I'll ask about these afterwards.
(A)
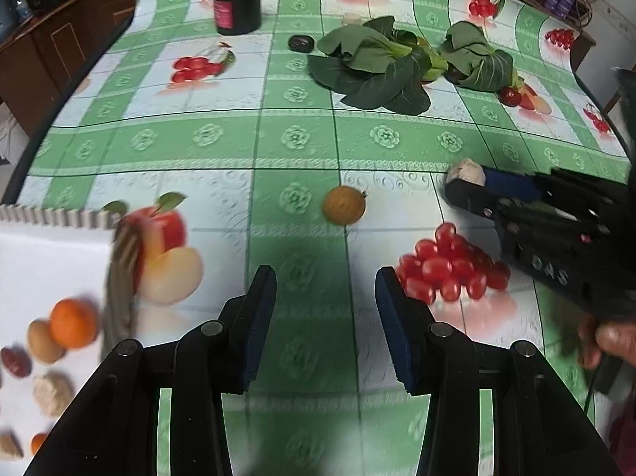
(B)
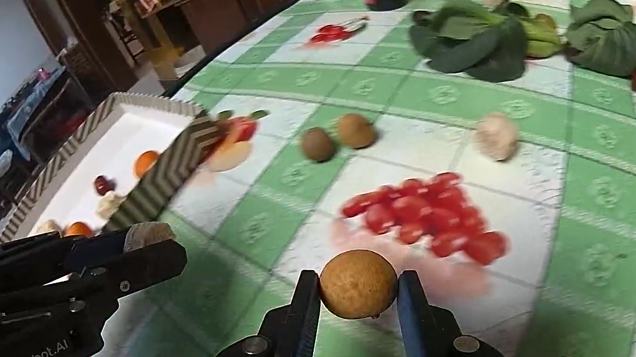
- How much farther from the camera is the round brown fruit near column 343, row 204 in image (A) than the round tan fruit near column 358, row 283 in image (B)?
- 54 mm
